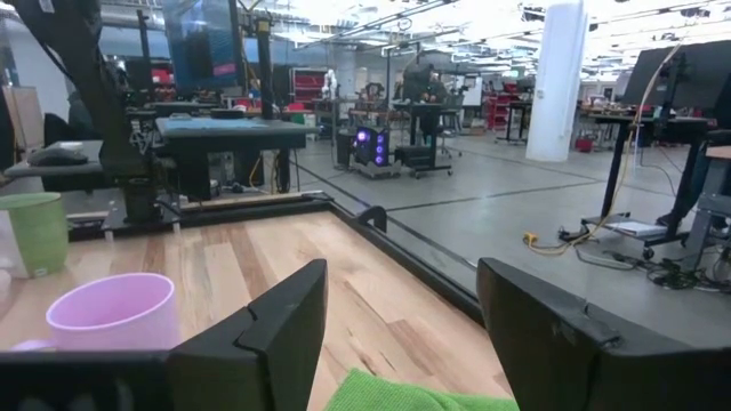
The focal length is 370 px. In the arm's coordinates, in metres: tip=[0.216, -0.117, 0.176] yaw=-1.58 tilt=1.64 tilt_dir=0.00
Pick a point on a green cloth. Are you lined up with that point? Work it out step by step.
Green cloth: pixel (367, 393)
Where the gripper would land if lowered straight down: below the picture
Error right in the picture ~ 0.001 m
Error up in the picture ~ 0.109 m
Picture right, in the arm's axes = (cos(yaw), sin(yaw)) = (cos(-1.58), sin(-1.58)) = (-0.009, -1.000)
Picture up, in the arm's axes = (-sin(yaw), cos(yaw)) = (1.000, -0.009)
Move = error right * picture right + error up * picture up = 0.001 * (-0.009, -1.000) + 0.109 * (1.000, -0.009) = (0.109, -0.002) m
Goal = tip + move = (0.216, -0.117) + (0.109, -0.002) = (0.325, -0.119) m
Length of the move = sqrt(0.109**2 + (-0.002)**2) = 0.109 m
Lined up (within 0.02 m)? 0.109 >= 0.02, so no
